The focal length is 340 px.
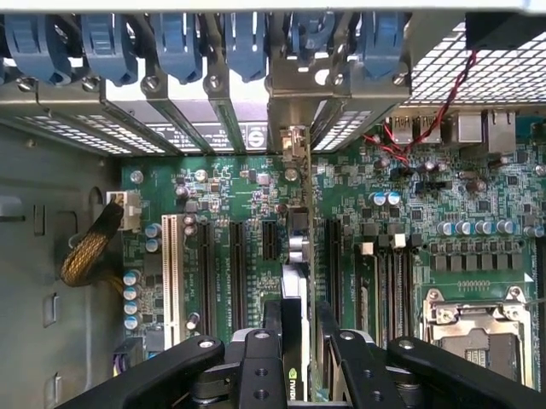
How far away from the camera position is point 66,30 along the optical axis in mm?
99

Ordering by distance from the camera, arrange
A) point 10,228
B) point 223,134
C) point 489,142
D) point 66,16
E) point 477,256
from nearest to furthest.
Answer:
1. point 66,16
2. point 10,228
3. point 223,134
4. point 489,142
5. point 477,256

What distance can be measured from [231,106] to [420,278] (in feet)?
0.560

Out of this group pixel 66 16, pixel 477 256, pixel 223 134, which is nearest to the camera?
pixel 66 16

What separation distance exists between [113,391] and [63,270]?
3.51 inches

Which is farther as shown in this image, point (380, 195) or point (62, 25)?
point (380, 195)

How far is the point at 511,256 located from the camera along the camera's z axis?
0.217m

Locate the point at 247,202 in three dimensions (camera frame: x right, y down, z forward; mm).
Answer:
(-16, -4, 216)

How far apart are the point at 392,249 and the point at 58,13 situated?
200 mm

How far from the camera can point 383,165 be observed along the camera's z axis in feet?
0.694

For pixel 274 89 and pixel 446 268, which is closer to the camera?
pixel 274 89

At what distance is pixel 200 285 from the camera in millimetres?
211

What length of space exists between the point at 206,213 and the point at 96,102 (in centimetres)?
11.4

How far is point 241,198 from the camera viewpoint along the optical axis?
21.6 centimetres

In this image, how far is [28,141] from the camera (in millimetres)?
141

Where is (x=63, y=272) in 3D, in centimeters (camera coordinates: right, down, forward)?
(-9.4, 2.9, 15.0)

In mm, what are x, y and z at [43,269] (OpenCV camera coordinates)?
(-104, 28, 150)

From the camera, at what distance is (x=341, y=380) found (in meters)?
0.093

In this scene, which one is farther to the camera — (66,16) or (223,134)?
(223,134)

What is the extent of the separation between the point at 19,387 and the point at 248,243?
129 millimetres

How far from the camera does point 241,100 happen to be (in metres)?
0.115

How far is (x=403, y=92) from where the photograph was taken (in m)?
0.111

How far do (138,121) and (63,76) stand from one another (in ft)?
0.120
